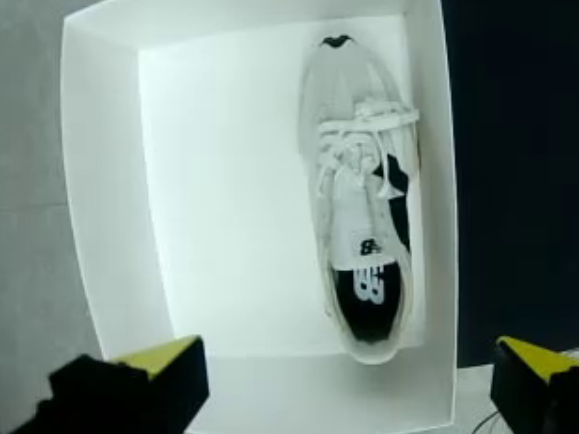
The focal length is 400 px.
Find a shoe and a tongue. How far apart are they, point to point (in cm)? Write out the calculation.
Shoe: pixel (359, 149), depth ≈ 32.3 cm
Tongue: pixel (356, 241), depth ≈ 31.2 cm
Difference across the image ≈ 7.4 cm
Depth difference = 32.3 - 31.2 = 1.1 cm
Total distance = sqrt(difference across the image^2 + depth difference^2) = sqrt(7.4^2 + 1.1^2) = 7.5 cm
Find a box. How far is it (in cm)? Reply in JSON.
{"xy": [179, 68], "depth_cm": 38.7}
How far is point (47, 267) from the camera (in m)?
1.252
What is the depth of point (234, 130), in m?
0.395
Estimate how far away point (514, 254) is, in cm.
41.0
